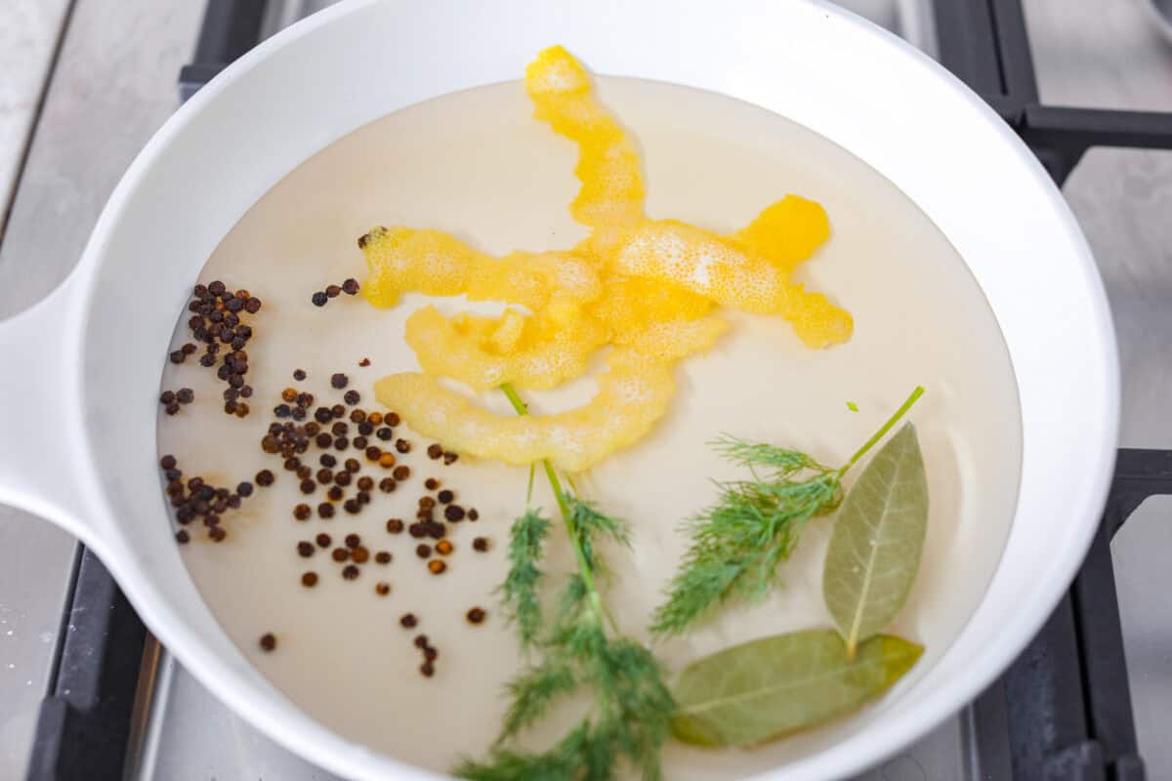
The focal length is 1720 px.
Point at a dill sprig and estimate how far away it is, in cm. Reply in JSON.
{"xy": [752, 526], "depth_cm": 44.9}
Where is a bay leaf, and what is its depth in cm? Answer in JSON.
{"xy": [781, 685], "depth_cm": 43.0}
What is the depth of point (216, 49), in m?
0.551
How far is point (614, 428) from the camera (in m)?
0.473
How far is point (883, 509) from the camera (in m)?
0.455
